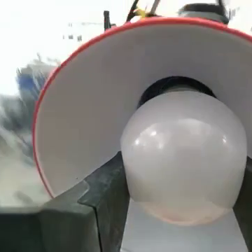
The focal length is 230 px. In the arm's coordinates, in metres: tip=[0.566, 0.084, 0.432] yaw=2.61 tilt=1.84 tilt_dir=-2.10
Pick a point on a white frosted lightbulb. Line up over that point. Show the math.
White frosted lightbulb: pixel (184, 155)
Going straight down, the gripper lands at: (177, 164)
Error right in the image ≈ 0.000 m
Error up in the image ≈ -0.029 m (measured parallel to the ground, though from here the point appears above the landing spot)
Image right, in the arm's axes = (cos(yaw), sin(yaw)) = (cos(2.61), sin(2.61)) = (-0.862, 0.507)
Image up, in the arm's axes = (-sin(yaw), cos(yaw)) = (-0.507, -0.862)
Move = error right · image right + error up · image up = 0.000 · (-0.862, 0.507) + (-0.029) · (-0.507, -0.862) = (0.015, 0.025) m
Goal = tip + move = (0.566, 0.084) + (0.015, 0.025) = (0.581, 0.109) m
Distance to move = √(0.015² + 0.025²) = 0.029 m
Lined up before the move (within 0.02 m)? 0.029 ≥ 0.02, so no
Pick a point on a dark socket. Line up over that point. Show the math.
Dark socket: pixel (176, 84)
Going straight down, the gripper lands at: (177, 164)
Error right in the image ≈ -0.001 m
Error up in the image ≈ 0.005 m
Image right, in the arm's axes = (cos(yaw), sin(yaw)) = (cos(2.61), sin(2.61)) = (-0.862, 0.507)
Image up, in the arm's axes = (-sin(yaw), cos(yaw)) = (-0.507, -0.862)
Move = error right · image right + error up · image up = -0.001 · (-0.862, 0.507) + 0.005 · (-0.507, -0.862) = (-0.002, -0.005) m
Goal = tip + move = (0.566, 0.084) + (-0.002, -0.005) = (0.564, 0.079) m
Distance to move = √((-0.002)² + (-0.005)²) = 0.005 m
Lined up before the move (within 0.02 m)? 0.005 < 0.02, so yes
